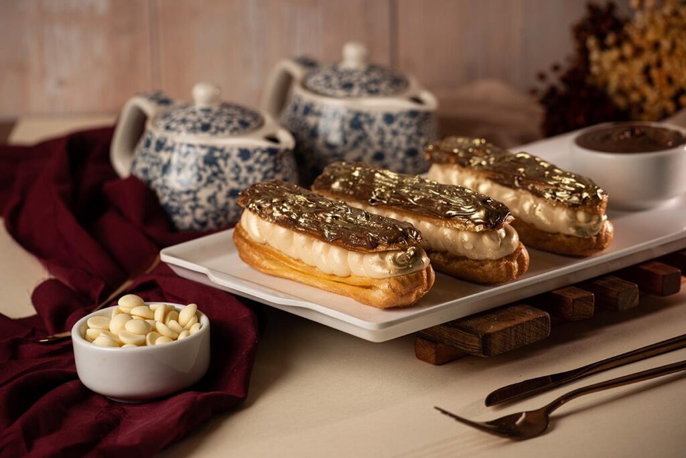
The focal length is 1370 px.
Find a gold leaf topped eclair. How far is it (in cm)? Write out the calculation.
Location: (437, 218)
Edges: (326, 167), (526, 263)
Apparent size = √((526 − 326)² + (263 − 167)²) = 222 px
Actual size ≈ 12.2 cm
Distance from the camera = focal length × actual size ÷ apparent size = 1370 × 12.2 ÷ 222 = 75.3 cm
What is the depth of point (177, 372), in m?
0.691
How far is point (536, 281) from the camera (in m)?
0.746
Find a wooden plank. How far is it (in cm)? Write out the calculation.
Location: (493, 330)
Edges: (421, 335), (549, 323)
Apparent size = √((549 − 421)² + (335 − 323)²) = 129 px
Actual size ≈ 6.8 cm
Distance from the camera = focal length × actual size ÷ apparent size = 1370 × 6.8 ÷ 129 = 72.2 cm
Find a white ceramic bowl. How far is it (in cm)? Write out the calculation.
Location: (141, 363)
Edges: (77, 367), (208, 360)
Apparent size = √((208 − 77)² + (367 − 360)²) = 131 px
Actual size ≈ 6.6 cm
Distance from the camera = focal length × actual size ÷ apparent size = 1370 × 6.6 ÷ 131 = 69.0 cm
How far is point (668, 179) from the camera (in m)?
0.851
